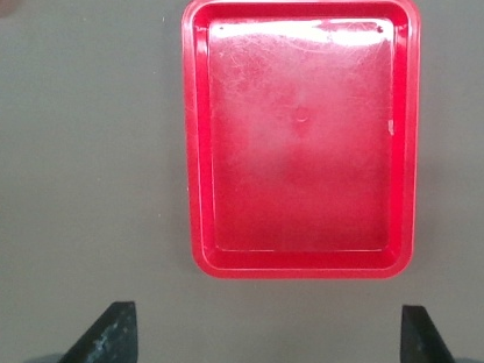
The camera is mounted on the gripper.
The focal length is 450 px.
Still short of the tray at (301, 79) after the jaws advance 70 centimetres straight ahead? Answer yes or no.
no
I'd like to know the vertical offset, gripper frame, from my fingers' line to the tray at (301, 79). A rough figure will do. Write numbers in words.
ten centimetres up
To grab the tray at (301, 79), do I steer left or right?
right
